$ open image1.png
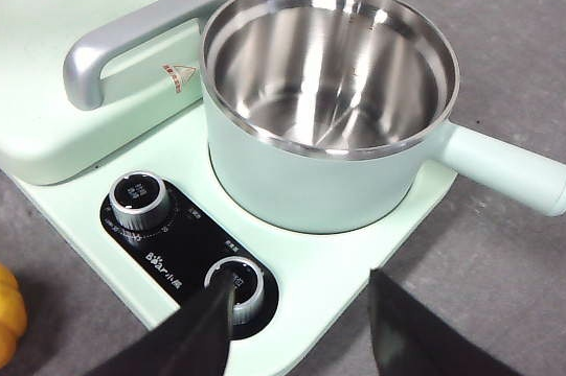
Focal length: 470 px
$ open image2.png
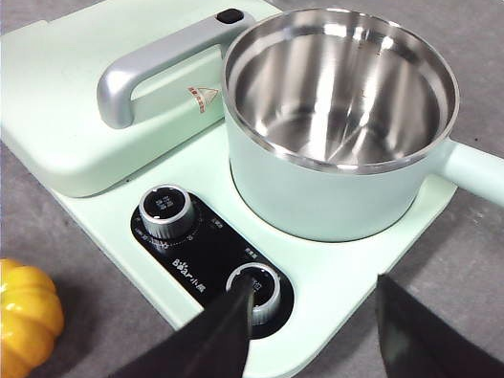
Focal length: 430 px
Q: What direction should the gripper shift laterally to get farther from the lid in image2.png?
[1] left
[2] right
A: [2] right
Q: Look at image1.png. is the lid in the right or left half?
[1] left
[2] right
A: [1] left
